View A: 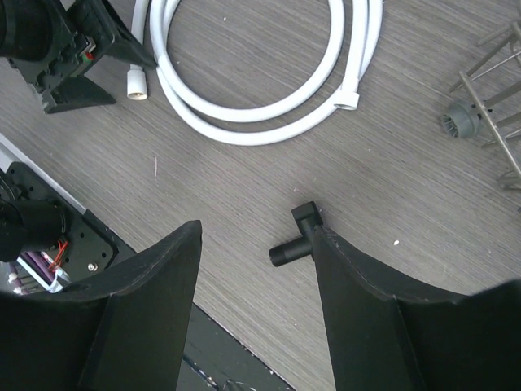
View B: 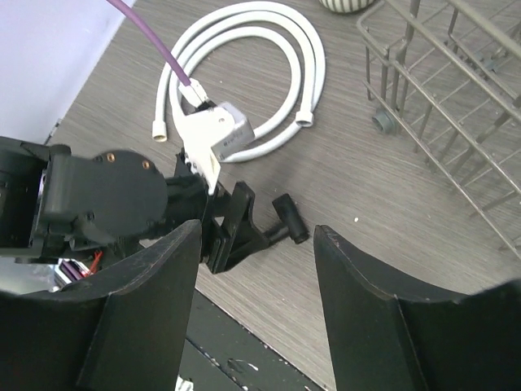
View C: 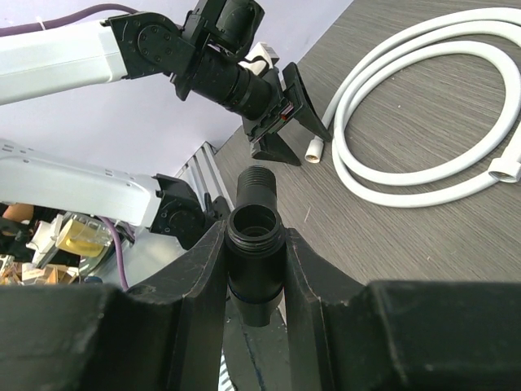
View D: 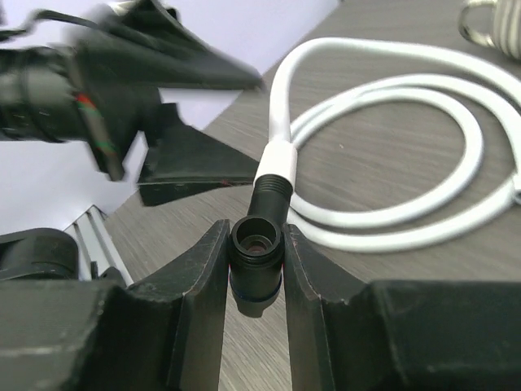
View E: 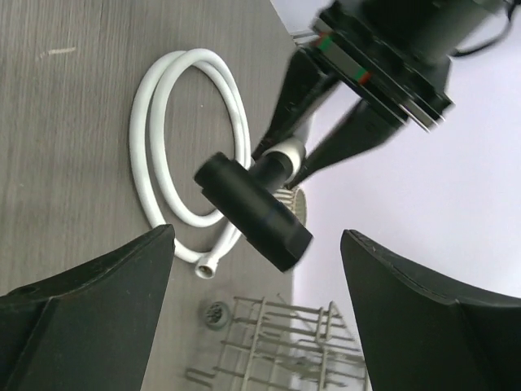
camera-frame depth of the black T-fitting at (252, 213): 15 cm.
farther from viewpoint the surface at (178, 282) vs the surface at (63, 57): The surface at (178, 282).
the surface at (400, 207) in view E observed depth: 72 cm.
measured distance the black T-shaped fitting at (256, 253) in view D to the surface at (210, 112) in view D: 57 cm.
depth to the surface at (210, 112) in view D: 65 cm.
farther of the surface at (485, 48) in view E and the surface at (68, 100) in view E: The surface at (485, 48) in view E.
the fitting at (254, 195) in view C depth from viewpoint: 14 cm.
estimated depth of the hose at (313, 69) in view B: 44 cm.
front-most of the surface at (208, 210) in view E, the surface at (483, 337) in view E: The surface at (483, 337) in view E.
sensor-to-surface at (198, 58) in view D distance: 16 cm.
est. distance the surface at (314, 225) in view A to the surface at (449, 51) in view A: 21 cm.
